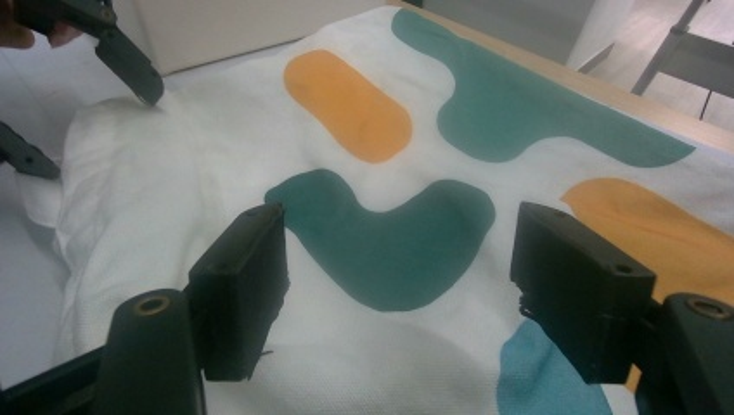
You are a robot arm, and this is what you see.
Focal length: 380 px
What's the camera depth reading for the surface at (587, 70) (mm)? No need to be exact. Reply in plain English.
Its depth is about 1863 millimeters.
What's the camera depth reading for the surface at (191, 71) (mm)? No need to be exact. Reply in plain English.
Its depth is about 340 millimeters.
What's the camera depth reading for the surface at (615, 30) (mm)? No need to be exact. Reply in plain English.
Its depth is about 1912 millimeters.
